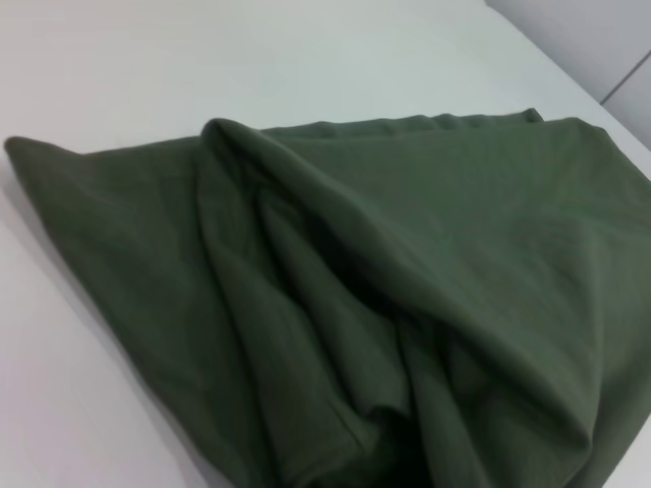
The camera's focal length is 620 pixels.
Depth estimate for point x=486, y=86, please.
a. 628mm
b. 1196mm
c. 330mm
a. 628mm
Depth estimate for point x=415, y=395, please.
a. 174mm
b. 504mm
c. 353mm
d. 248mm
d. 248mm
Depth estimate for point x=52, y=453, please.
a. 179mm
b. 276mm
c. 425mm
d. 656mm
a. 179mm
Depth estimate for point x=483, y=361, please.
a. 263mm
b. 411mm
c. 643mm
a. 263mm
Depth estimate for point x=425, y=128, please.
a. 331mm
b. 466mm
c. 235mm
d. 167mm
b. 466mm
